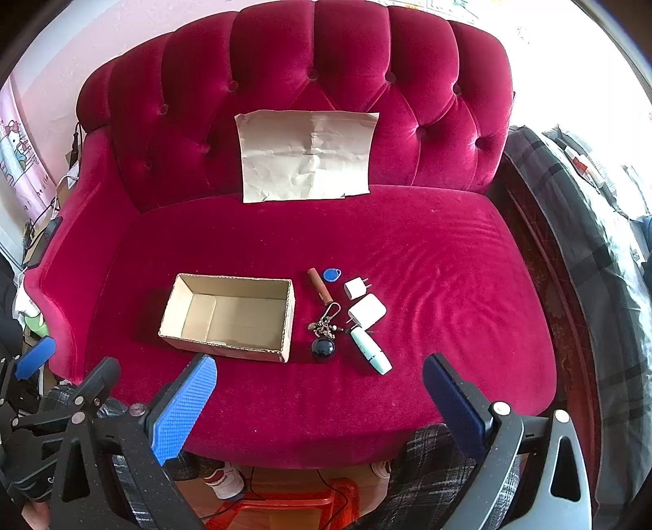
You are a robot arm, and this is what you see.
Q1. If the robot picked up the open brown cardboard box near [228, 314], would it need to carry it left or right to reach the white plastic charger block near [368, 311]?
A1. right

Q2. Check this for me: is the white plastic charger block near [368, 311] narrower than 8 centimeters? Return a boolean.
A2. true

